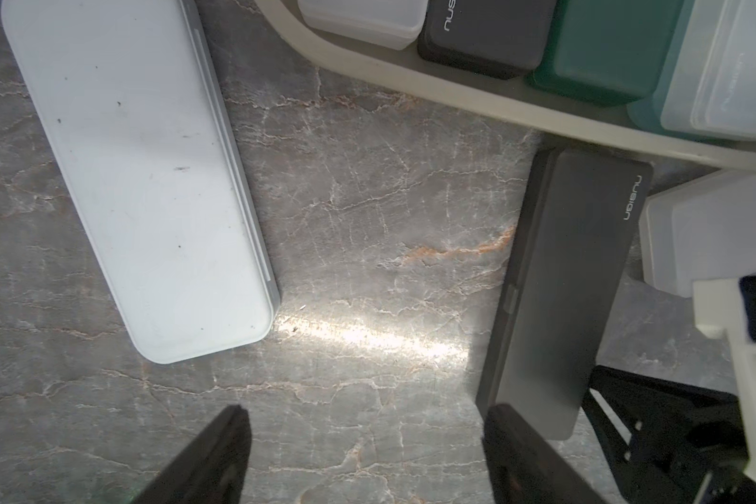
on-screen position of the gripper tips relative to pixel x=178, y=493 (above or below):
above
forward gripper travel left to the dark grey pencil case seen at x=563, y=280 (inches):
4.7
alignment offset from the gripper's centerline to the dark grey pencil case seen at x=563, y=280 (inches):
right: 5.4; down: 1.3
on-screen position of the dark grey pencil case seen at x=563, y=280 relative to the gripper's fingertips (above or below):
above
